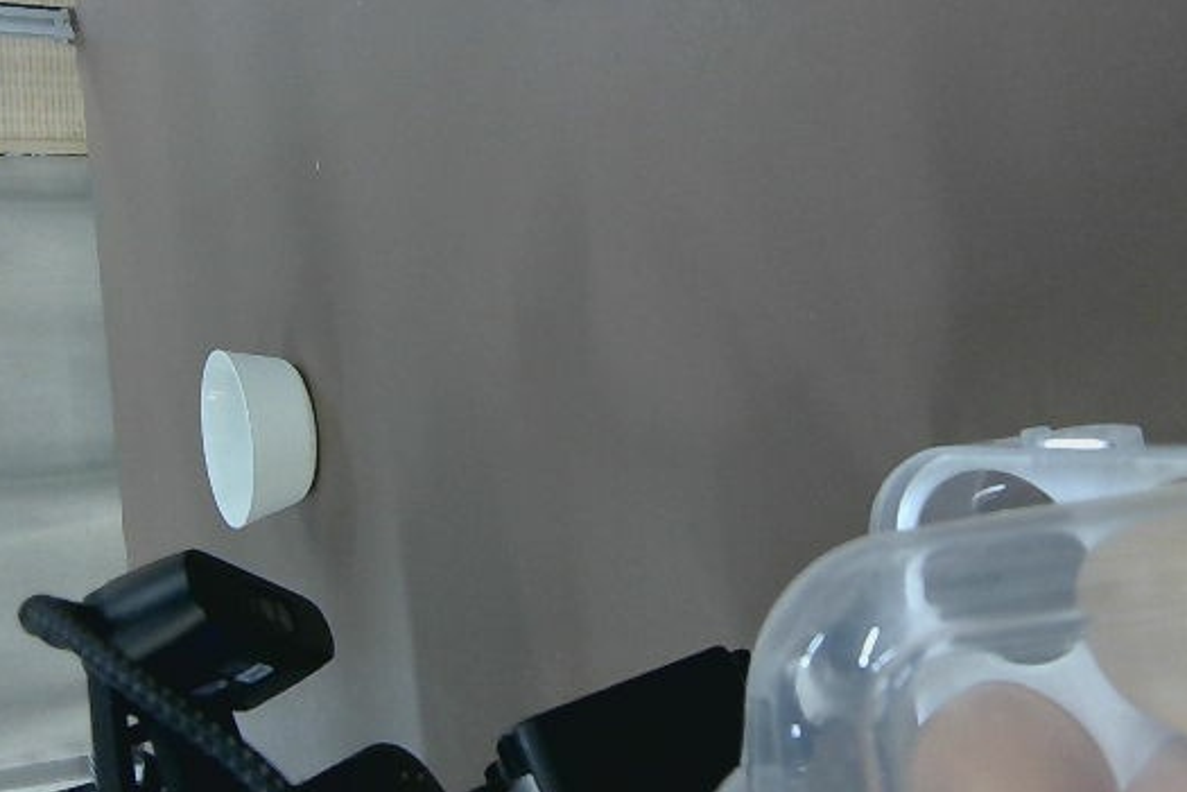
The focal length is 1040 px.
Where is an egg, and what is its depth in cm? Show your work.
Location: (1007, 777)
Endpoints: (905, 775), (1111, 775)
Size in the image = 1111 - 905 = 206 px
Physical size ≈ 3.6 cm
Depth = focal length * physical size / size in the image = 1040 * 3.6 / 206 = 18.2 cm
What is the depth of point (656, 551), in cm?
38.3
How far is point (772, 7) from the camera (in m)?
0.313
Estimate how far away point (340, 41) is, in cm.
59.2
